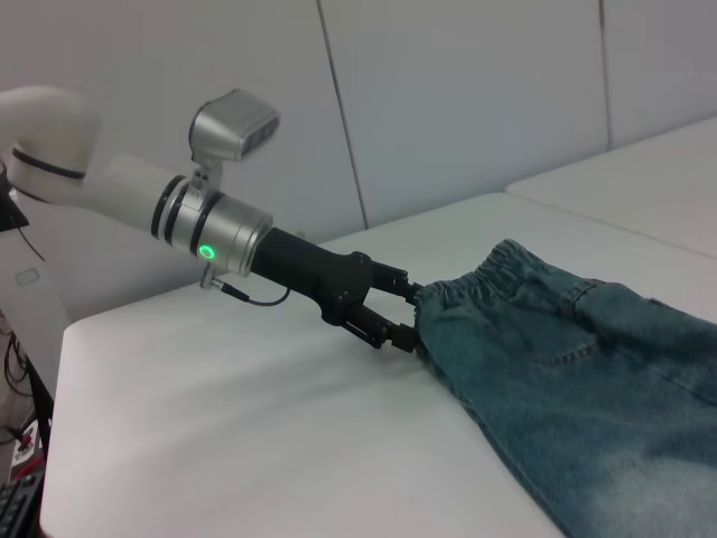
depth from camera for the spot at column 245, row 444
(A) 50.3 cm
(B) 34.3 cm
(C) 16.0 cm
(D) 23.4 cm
(A) 50.3 cm

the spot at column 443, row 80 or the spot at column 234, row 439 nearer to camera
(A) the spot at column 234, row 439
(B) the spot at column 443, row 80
(A) the spot at column 234, row 439

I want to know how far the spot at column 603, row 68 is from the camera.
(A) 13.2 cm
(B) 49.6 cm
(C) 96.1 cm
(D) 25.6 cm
(C) 96.1 cm

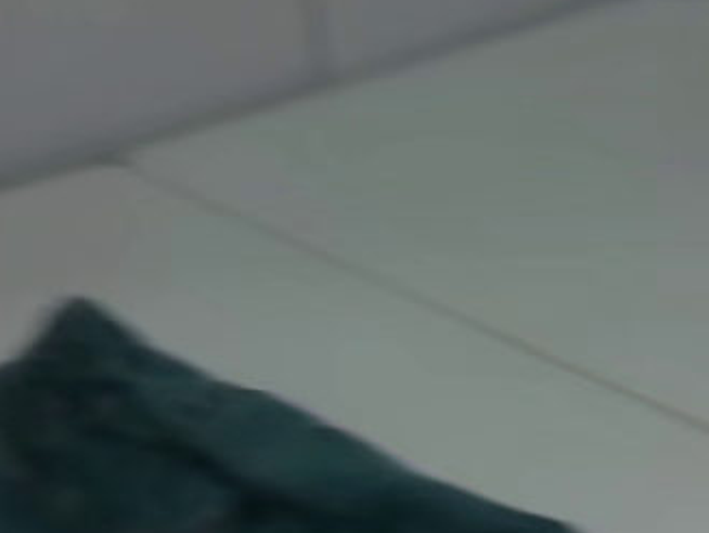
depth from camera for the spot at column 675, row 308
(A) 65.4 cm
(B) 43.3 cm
(A) 65.4 cm

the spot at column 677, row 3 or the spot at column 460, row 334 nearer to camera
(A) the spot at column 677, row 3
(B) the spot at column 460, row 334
(B) the spot at column 460, row 334

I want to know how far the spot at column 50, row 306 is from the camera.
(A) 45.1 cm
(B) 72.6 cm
(B) 72.6 cm

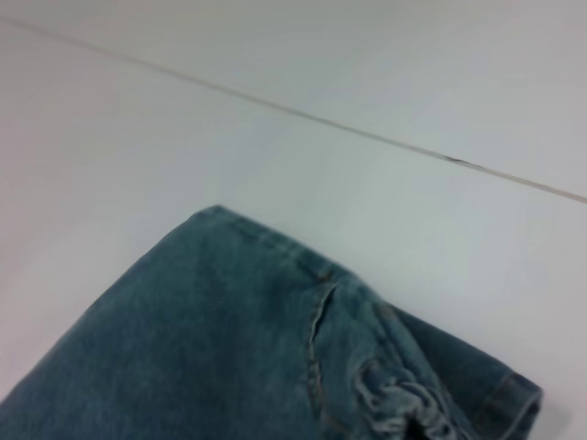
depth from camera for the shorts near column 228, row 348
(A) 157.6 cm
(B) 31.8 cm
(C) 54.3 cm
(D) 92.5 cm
(B) 31.8 cm

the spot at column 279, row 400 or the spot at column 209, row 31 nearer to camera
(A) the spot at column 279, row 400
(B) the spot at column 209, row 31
(A) the spot at column 279, row 400

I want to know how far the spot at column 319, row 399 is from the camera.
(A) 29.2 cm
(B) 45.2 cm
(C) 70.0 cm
(A) 29.2 cm

